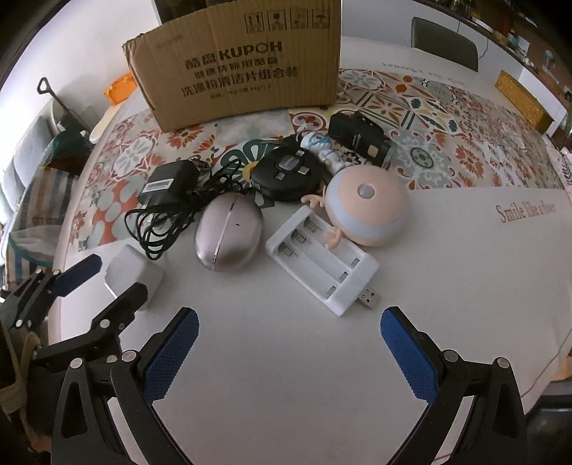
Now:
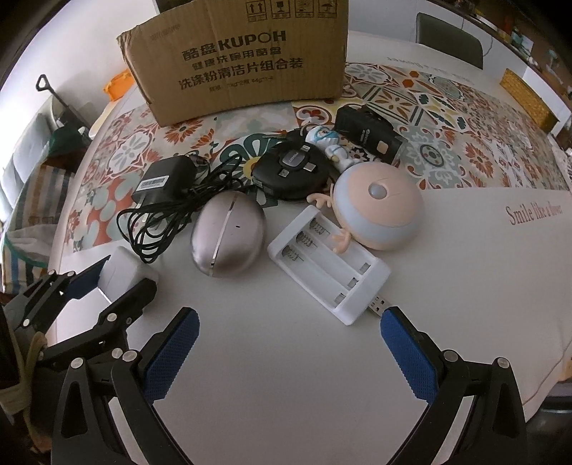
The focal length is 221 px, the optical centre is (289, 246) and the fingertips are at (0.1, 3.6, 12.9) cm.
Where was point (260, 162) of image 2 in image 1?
[258, 166]
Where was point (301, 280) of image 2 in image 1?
[296, 274]
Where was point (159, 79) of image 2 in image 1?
[163, 86]
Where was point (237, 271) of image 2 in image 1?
[237, 266]
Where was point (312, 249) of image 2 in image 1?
[306, 245]
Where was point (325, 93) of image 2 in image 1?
[320, 100]
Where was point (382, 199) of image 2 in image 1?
[370, 199]
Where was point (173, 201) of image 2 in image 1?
[177, 202]
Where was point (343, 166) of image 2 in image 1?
[335, 169]
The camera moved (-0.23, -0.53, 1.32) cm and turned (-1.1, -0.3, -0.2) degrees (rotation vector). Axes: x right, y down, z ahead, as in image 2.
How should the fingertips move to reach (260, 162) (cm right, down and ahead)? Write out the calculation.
In image 1: (258, 166)
Lens distortion: small
Without the rotation = (258, 166) rotated by (1.1, 0.3, 0.2) degrees = (259, 161)
Shift in x = 259 − 260 = -1 px, too small to triangulate
Estimated depth ≈ 15.9 cm
Right of the camera ≈ -2.2 cm
Down from the camera ≈ -6.4 cm
From the fingertips = (right, down, depth) − fingertips = (-2.2, -6.4, 15.9) − (0.1, 3.6, 12.9) = (-2.3, -10.0, 3.0) cm
Between the fingers? no
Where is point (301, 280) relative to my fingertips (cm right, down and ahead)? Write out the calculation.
In image 1: (296, 274)
Lens distortion: small
Without the rotation = (296, 274) rotated by (1.1, 0.3, 0.2) degrees = (297, 270)
Shift in y = 270 − 280 = -10 px
Pixels from centre = 270 − 246 = 24 px
Depth = (focal length × move down − pixels from centre × move ahead) ÷ shift = (221 × (-0.53) − 24 × 1.32) ÷ (-10) = (-117.13 − 31.68) ÷ (-10) = -148.81 ÷ (-10) = 14.9 cm
Right of the camera = (x − centre x) × depth ÷ focal length = (301 − 289) × 14.9 ÷ 221 = 0.8 cm
Down from the camera = (y − centre y) × depth ÷ focal length = (280 − 246) × 14.9 ÷ 221 = 2.3 cm
From the fingertips = (right, down, depth) − fingertips = (0.8, 2.3, 14.9) − (0.1, 3.6, 12.9) = (0.7, -1.3, 2.0) cm
Between the fingers? no
